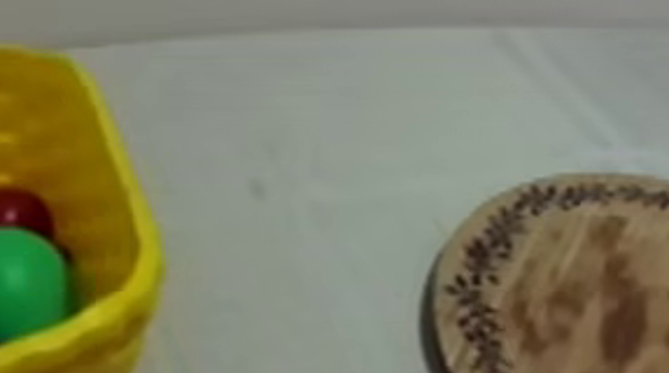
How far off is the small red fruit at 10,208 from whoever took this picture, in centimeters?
The camera is 41 centimeters from the small red fruit at 10,208.

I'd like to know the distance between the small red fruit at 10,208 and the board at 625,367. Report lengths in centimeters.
The distance is about 29 centimeters.

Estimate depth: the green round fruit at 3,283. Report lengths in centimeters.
The depth is 35 centimeters.

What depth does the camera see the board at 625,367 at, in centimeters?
That's 38 centimeters.

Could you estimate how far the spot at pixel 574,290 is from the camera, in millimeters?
418 millimeters from the camera.

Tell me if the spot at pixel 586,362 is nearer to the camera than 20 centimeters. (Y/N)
N.

